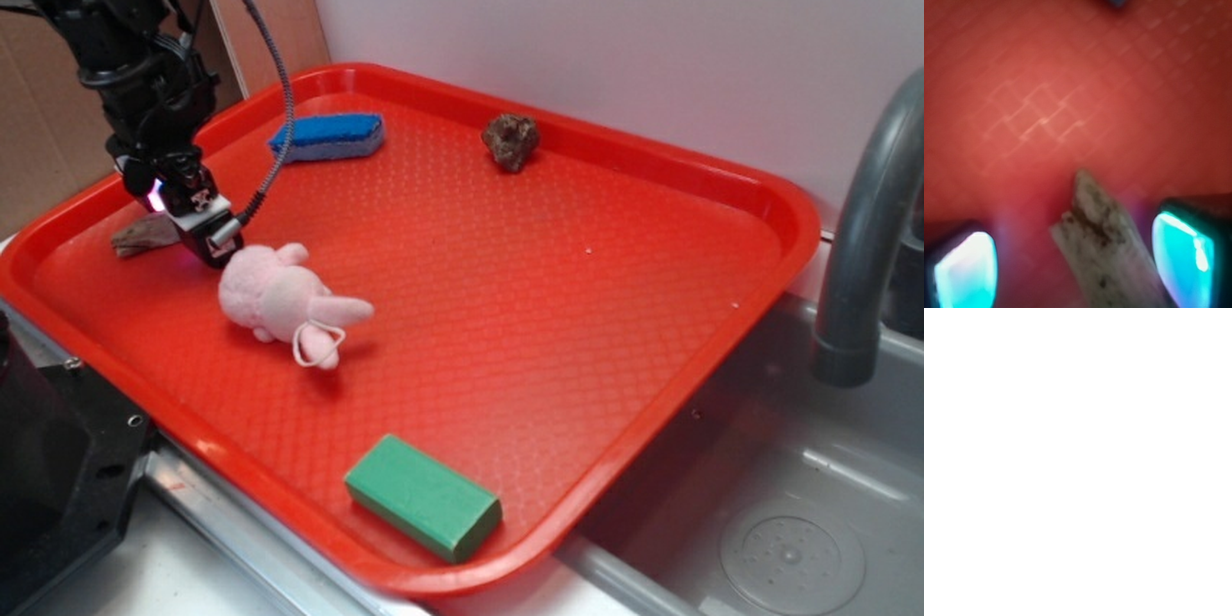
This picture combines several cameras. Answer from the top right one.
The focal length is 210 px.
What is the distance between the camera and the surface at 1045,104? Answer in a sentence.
The surface at 1045,104 is at a depth of 3.2 in.

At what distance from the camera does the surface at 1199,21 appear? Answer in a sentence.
The depth at the surface at 1199,21 is 3.6 in.

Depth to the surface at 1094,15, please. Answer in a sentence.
The surface at 1094,15 is at a depth of 3.4 in.

